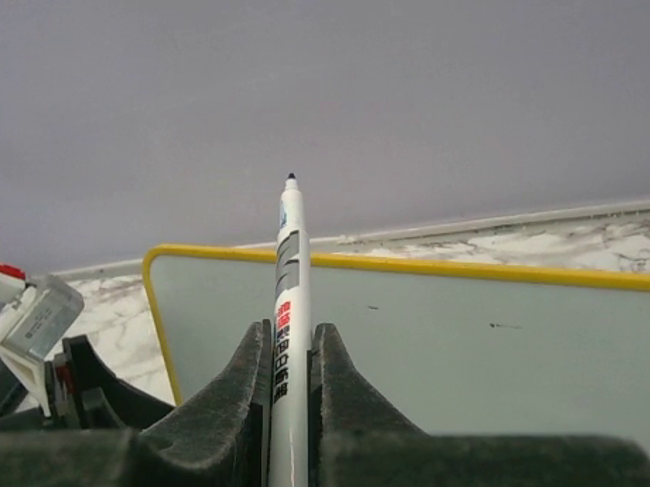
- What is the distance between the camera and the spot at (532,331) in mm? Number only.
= 251
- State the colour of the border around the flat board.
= The board's border is yellow.
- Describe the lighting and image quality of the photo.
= The light is soft and rather dim, and the image is slightly soft and grainy but clear enough to make out the main objects.
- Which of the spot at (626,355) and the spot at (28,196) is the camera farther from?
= spot at (28,196)
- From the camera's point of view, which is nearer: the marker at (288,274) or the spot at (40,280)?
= marker at (288,274)
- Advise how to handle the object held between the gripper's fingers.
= Keep a firm, steady grip on its barrel and don't let the exposed tip touch anything it shouldn't mark.
